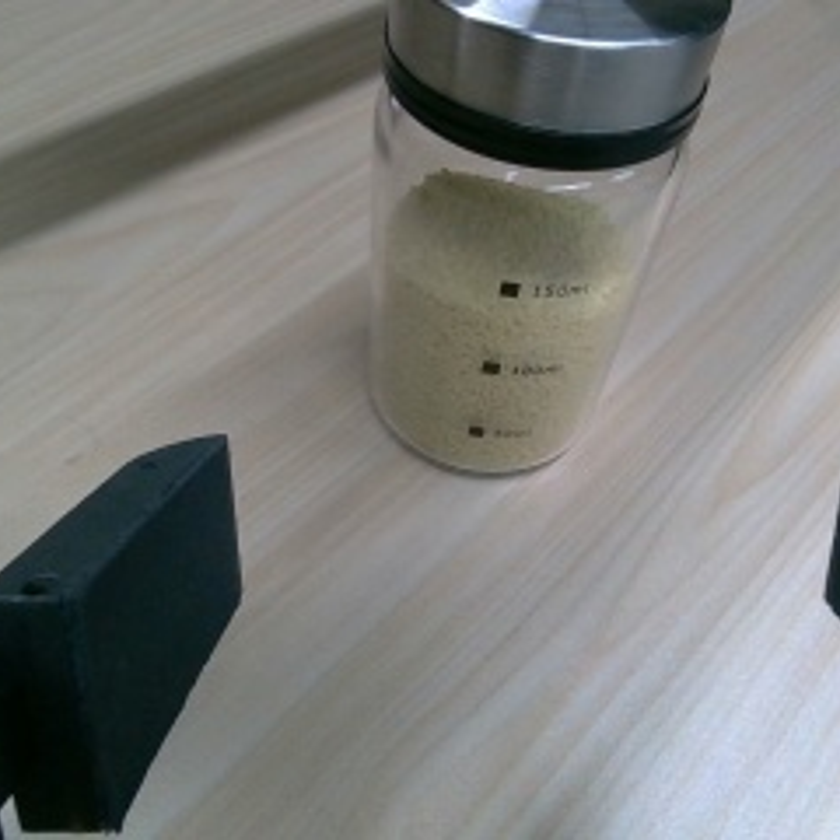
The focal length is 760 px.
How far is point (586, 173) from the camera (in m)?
0.169
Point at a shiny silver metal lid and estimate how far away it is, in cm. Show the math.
Position in the image: (565, 64)
Edge pixels: (400, 66), (708, 66)
Size in the image = 708 - 400 = 308 px
True size: about 6.6 cm
Distance from the camera = focal length * true size / size in the image = 760 * 6.6 / 308 = 16.3 cm
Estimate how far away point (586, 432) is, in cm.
26.0
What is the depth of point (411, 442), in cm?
24.7
